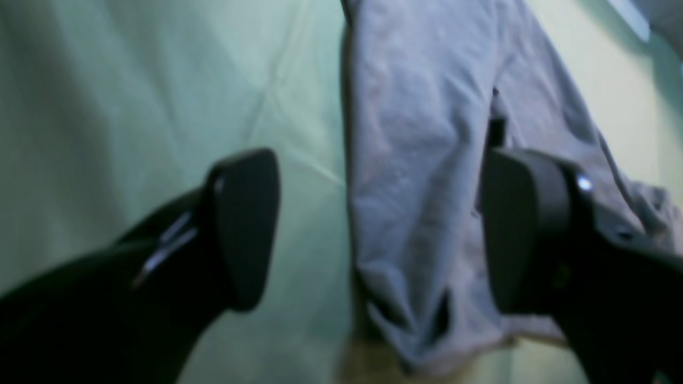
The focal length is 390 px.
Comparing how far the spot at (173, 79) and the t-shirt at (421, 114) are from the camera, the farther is the t-shirt at (421, 114).
